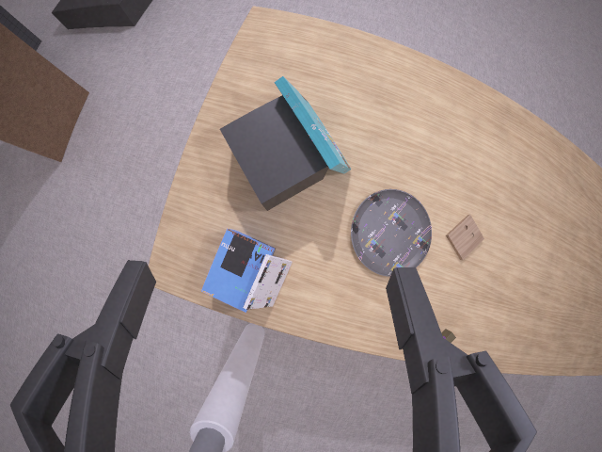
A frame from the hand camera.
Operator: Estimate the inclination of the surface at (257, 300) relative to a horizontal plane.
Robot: About 67°.
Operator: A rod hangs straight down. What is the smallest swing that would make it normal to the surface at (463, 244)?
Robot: About 0°.
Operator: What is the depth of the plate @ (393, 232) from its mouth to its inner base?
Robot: About 1 cm.
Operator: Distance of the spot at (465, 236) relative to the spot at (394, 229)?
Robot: About 15 cm.
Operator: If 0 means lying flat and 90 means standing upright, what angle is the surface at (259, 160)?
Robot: About 0°.
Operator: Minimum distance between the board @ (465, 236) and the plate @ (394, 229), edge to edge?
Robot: About 4 cm.
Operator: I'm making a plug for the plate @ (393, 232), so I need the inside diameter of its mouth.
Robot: About 15 cm.
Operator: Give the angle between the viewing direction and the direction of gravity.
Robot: About 3°.
